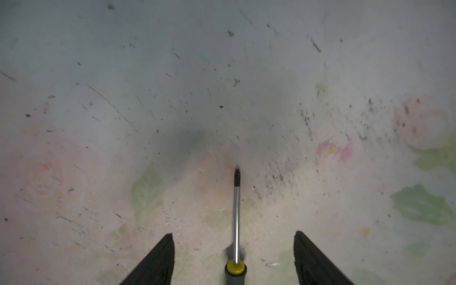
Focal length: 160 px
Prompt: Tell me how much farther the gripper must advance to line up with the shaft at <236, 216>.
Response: about 0.034 metres

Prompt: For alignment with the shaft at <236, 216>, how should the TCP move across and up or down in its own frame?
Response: right 0.007 metres; down 0.022 metres

